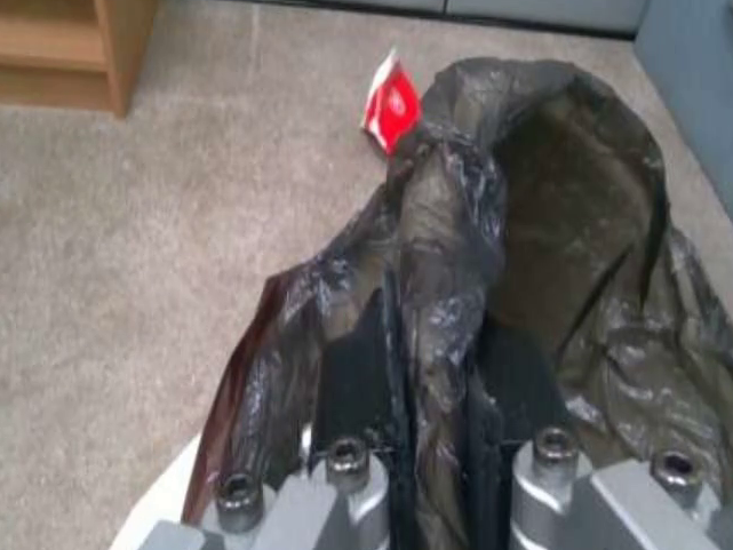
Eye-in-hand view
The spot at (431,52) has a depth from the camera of 114 centimeters.
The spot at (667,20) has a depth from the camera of 107 centimeters.
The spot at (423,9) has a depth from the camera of 121 centimeters.
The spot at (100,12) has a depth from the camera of 82 centimeters.
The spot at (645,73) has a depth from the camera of 115 centimeters.
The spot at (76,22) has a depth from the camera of 92 centimeters.
